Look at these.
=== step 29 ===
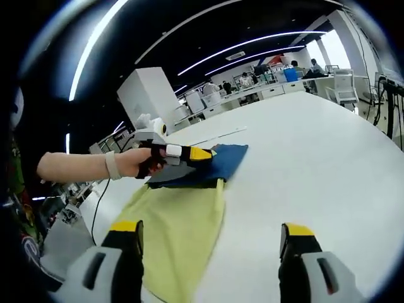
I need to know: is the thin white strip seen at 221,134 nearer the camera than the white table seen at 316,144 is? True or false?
false
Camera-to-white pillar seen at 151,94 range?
101.0 inches
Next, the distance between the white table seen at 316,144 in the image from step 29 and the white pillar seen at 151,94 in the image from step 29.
125.4 inches
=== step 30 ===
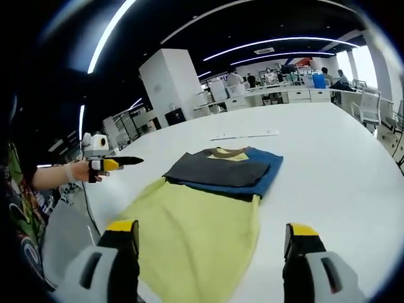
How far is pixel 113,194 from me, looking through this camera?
17.9 inches
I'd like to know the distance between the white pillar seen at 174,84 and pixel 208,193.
113.8 inches
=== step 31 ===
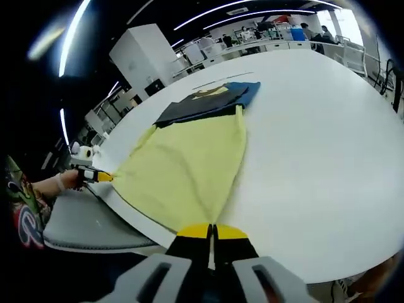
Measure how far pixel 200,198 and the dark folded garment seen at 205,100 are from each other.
11.5 inches
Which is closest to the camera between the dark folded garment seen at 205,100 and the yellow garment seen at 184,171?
the yellow garment
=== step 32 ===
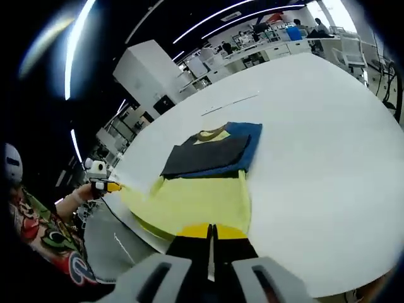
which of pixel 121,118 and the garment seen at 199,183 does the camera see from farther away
pixel 121,118
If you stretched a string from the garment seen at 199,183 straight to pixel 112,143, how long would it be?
244.5 inches
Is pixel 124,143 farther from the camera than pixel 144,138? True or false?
true
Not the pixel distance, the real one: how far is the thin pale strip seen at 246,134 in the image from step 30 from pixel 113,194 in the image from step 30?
24.6 inches
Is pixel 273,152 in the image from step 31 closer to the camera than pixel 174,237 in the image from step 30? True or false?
true
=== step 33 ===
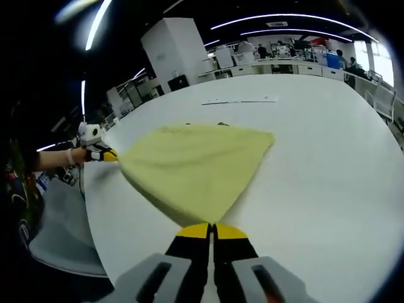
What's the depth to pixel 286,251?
3.7 inches
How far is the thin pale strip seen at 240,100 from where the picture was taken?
16.4 inches
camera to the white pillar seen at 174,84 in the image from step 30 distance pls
97.4 inches
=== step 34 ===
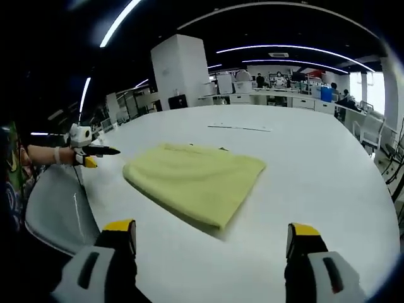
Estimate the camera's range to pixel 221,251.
5.6 inches
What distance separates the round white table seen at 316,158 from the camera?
10.7 inches
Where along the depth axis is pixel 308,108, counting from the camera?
63.5 inches
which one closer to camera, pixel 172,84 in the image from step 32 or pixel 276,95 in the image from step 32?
pixel 276,95 in the image from step 32
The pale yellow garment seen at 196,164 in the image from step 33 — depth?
8.1 inches
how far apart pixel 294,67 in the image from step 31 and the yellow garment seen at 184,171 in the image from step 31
20.1 inches
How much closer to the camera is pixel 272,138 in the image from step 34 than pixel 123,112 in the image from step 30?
175.7 inches
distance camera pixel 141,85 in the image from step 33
186.3 inches
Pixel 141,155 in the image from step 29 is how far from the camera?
9.9 inches
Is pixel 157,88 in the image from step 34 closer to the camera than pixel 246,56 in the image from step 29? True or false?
true
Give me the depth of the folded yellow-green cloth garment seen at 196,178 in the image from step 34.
11.0 inches
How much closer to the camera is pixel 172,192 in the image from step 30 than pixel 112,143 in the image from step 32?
173.1 inches
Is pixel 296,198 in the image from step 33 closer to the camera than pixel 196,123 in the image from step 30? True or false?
true
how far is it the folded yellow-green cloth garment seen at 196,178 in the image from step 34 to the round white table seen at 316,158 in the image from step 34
12.4 inches
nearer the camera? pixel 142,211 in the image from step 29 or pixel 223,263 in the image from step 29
pixel 223,263 in the image from step 29
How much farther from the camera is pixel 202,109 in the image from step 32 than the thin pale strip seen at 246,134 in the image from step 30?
6.1 inches
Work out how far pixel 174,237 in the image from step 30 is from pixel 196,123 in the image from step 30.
38.0 inches
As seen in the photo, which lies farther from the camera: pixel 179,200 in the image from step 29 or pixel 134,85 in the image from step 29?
pixel 134,85 in the image from step 29
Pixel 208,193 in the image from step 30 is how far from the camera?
11.4 inches
